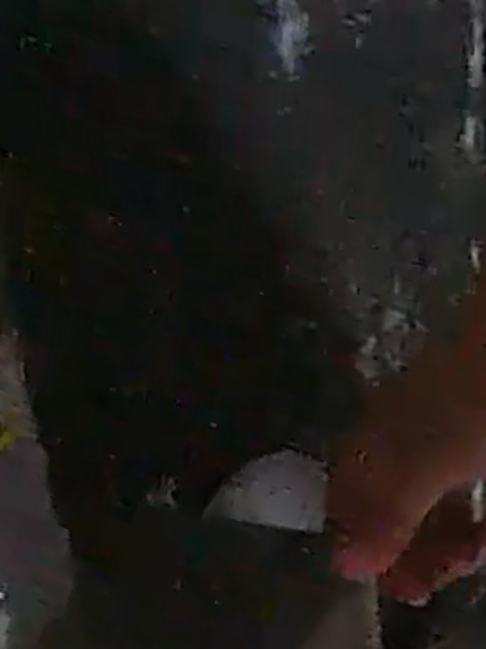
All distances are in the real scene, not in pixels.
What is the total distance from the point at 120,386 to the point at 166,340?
0.091 feet

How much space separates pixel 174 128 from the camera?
0.404m

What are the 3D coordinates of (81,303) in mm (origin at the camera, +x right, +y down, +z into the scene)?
(-60, -8, 375)

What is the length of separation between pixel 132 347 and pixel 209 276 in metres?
0.045

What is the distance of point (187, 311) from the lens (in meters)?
0.413

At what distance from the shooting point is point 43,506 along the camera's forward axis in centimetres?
37.4

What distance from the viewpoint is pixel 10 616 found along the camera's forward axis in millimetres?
360

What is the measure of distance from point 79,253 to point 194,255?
0.057 meters

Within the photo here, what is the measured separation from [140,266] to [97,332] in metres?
0.032

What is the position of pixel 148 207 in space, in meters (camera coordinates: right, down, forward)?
(-0.037, -0.045, 0.397)

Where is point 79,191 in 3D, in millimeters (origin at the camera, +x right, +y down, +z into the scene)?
(-60, -49, 374)

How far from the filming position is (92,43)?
379 mm

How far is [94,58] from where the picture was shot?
0.379 m

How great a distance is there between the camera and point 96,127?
38.0 centimetres

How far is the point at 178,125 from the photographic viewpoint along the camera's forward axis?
0.405 m

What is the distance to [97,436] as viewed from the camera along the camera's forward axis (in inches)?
15.45

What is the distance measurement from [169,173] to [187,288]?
4.5 centimetres
